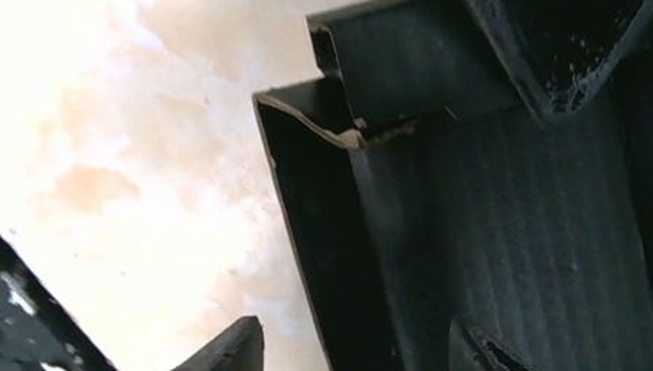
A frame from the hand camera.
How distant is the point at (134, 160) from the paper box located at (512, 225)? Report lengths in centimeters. 10.7 cm
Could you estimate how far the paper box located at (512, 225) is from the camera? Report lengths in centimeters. 16.7 cm
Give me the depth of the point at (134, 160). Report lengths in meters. 0.181 m
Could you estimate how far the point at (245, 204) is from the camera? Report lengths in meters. 0.178 m
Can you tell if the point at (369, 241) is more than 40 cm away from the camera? no
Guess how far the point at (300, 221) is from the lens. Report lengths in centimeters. 17.0 cm
